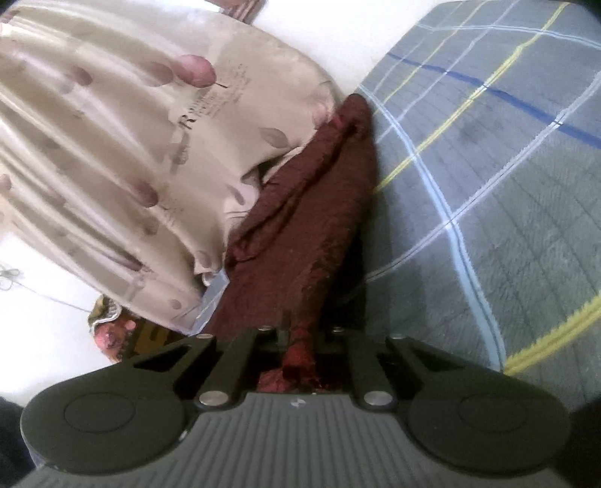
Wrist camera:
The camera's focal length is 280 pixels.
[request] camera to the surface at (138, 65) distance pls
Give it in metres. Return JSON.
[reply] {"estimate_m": 0.507}
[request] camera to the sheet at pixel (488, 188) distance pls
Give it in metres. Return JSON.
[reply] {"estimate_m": 0.138}
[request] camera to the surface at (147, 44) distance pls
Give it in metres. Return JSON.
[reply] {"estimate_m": 0.493}
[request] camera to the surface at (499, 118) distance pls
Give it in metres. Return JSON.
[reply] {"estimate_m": 0.148}
